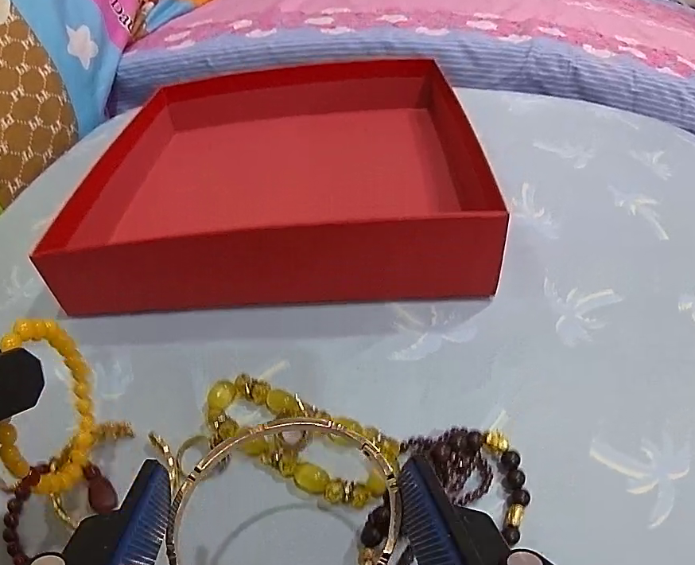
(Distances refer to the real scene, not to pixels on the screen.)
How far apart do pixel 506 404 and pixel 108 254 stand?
0.652 ft

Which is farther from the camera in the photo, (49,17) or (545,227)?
(49,17)

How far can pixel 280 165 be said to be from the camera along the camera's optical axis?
0.356 meters

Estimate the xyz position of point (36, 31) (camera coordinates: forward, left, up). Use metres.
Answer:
(0.399, 0.313, 0.283)

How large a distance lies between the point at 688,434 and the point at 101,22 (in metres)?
0.689

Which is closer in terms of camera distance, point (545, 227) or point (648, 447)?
point (648, 447)

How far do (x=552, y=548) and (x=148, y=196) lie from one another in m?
0.340

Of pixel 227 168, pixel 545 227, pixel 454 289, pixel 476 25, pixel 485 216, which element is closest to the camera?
pixel 485 216

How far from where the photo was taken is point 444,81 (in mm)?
342

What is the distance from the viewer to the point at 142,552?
82mm

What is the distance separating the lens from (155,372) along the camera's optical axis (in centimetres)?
22.5

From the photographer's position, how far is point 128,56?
21.85 inches

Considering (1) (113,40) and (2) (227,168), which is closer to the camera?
(2) (227,168)

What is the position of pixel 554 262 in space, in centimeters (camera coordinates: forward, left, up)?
(26.1, -11.7, 1.4)

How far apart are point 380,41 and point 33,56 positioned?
36.3 cm

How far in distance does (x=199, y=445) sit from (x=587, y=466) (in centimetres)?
16.4

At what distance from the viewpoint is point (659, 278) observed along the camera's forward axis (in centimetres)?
24.8

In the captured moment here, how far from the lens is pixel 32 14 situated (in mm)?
391

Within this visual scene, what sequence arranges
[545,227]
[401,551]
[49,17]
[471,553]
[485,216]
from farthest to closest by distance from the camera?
1. [49,17]
2. [545,227]
3. [485,216]
4. [401,551]
5. [471,553]

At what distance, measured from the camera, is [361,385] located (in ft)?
0.697

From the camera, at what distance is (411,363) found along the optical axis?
0.219 m

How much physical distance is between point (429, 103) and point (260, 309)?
0.260 m

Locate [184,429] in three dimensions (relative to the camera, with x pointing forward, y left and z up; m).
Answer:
(0.201, 0.071, -0.064)
